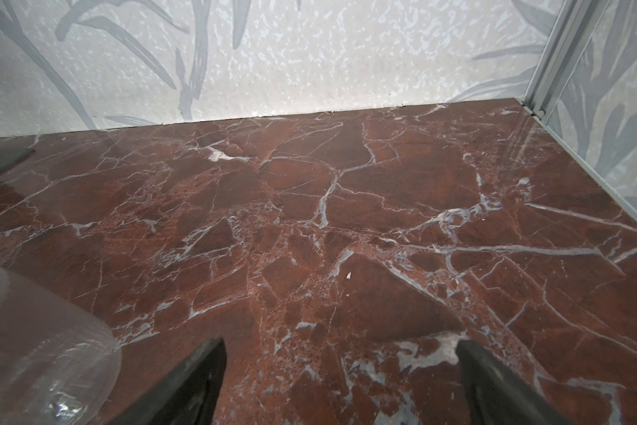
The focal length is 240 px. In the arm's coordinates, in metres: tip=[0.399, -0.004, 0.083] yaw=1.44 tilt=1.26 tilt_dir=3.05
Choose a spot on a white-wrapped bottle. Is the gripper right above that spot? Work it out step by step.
White-wrapped bottle: at (61, 356)
Going straight down, the gripper lands at: (352, 394)
Offset right in the image ≈ -0.216 m
Offset up in the image ≈ 0.024 m
Image right, in the arm's axes = (cos(yaw), sin(yaw)) = (cos(1.44), sin(1.44)) = (0.130, 0.991)
Image up, in the arm's axes = (-sin(yaw), cos(yaw)) = (-0.991, 0.130)
Move = offset right × image right + offset up × image up = -0.216 × (0.130, 0.991) + 0.024 × (-0.991, 0.130) = (-0.052, -0.211) m
Target = tip + move = (0.399, -0.004) + (-0.052, -0.211) = (0.347, -0.215) m
Distance to move = √((-0.052)² + (-0.211)²) = 0.217 m
Lined up (within 0.02 m)? 0.217 ≥ 0.02, so no
